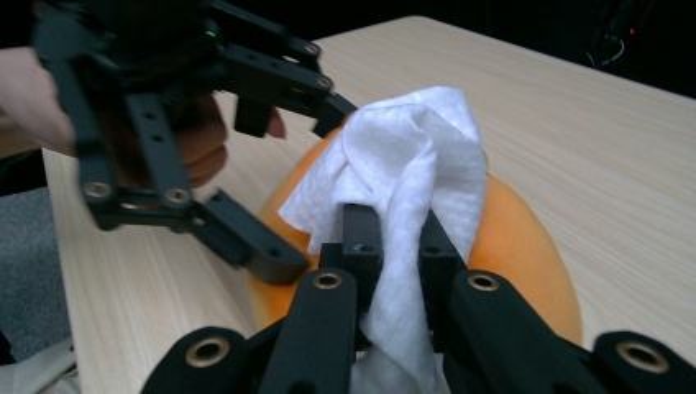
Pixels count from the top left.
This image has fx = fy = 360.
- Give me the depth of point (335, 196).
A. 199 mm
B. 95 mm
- B.
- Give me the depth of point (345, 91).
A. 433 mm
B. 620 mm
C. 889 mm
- A.
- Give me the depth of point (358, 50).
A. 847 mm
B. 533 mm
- B.
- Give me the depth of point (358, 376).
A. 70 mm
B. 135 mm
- A.
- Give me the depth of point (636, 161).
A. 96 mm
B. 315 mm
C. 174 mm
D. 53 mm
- B.
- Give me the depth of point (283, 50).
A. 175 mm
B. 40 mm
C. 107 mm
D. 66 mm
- A.
